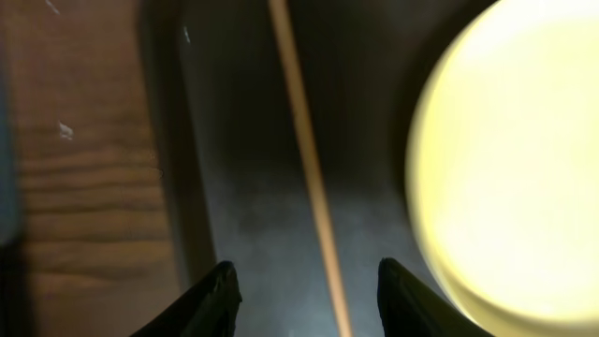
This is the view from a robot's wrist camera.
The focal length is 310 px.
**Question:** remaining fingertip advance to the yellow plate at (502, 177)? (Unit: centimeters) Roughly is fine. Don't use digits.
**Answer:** Seven centimetres

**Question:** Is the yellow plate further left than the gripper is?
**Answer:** No

